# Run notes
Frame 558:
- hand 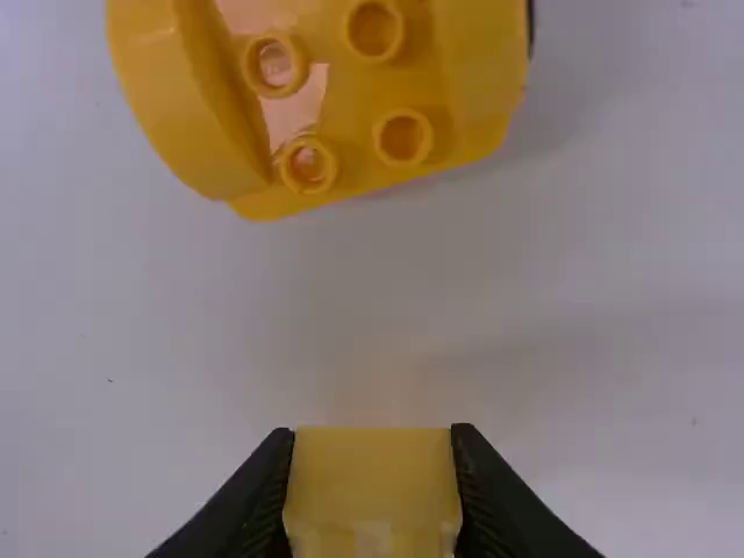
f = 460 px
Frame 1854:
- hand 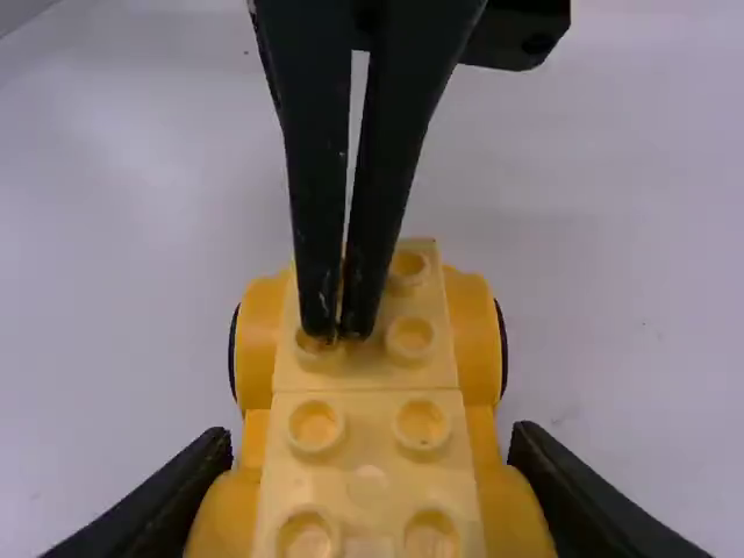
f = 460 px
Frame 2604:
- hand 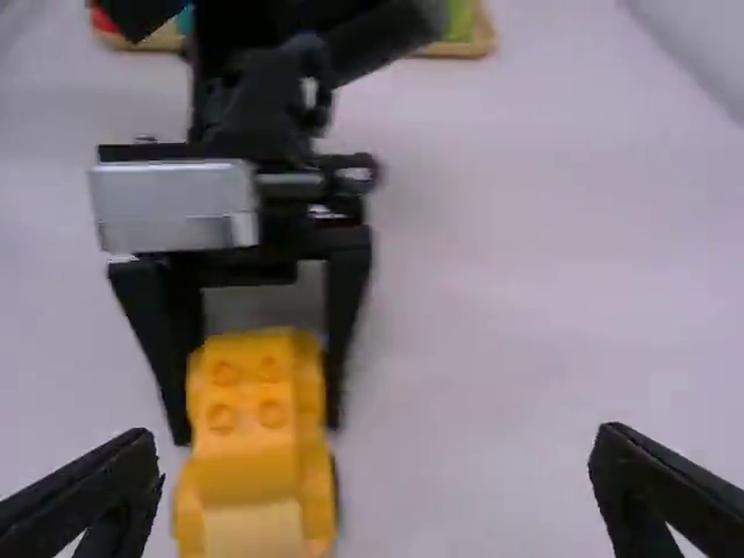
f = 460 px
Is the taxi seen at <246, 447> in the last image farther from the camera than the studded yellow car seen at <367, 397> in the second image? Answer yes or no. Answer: yes
